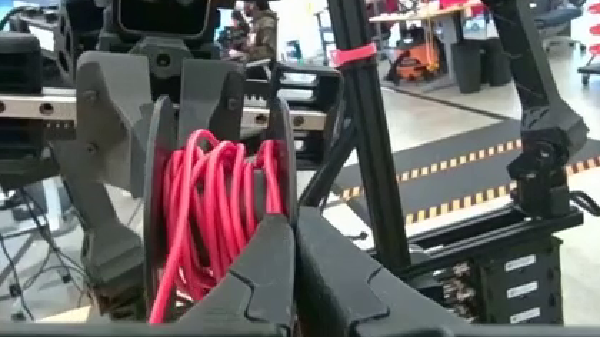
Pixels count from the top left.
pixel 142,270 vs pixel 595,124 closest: pixel 142,270
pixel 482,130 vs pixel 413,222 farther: pixel 482,130
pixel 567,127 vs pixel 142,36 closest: pixel 142,36
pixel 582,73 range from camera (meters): 4.16
